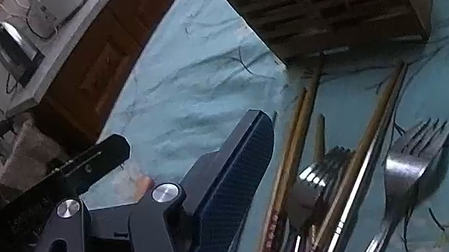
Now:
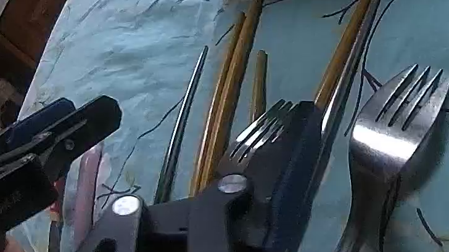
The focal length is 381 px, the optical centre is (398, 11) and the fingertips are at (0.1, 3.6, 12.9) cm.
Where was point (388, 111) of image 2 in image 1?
[408, 147]
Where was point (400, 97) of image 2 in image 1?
[417, 138]
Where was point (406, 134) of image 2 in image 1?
[421, 159]
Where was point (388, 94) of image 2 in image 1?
[409, 137]
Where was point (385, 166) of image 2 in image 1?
[407, 180]
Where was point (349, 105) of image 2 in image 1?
[384, 146]
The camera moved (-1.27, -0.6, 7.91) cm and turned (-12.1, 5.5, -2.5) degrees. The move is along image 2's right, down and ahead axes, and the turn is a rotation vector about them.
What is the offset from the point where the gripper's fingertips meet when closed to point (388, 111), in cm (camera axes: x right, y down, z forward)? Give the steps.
Match in image 1: (408, 147)
Lens distortion: too large to triangulate
Depth by eye ≈ 14.0 cm
Right of the camera = (x - centre x) * depth / focal length = (388 - 398) * 14.0 / 381 = -0.4 cm
Down from the camera = (y - centre y) * depth / focal length = (111 - 11) * 14.0 / 381 = 3.7 cm
From the fingertips = (right, down, depth) - fingertips = (-0.4, 3.7, 14.0) - (0.1, 3.6, 12.9) = (-0.5, 0.1, 1.1) cm
Would the fingertips close on that exact spot? maybe
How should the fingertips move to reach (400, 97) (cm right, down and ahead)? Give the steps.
Match in image 1: (417, 138)
Lens distortion: too large to triangulate
Depth by eye ≈ 14.4 cm
Right of the camera = (x - centre x) * depth / focal length = (400 - 398) * 14.4 / 381 = 0.1 cm
Down from the camera = (y - centre y) * depth / focal length = (97 - 11) * 14.4 / 381 = 3.3 cm
From the fingertips = (right, down, depth) - fingertips = (0.1, 3.3, 14.4) - (0.1, 3.6, 12.9) = (0.0, -0.3, 1.5) cm
Would the fingertips close on that exact spot? no
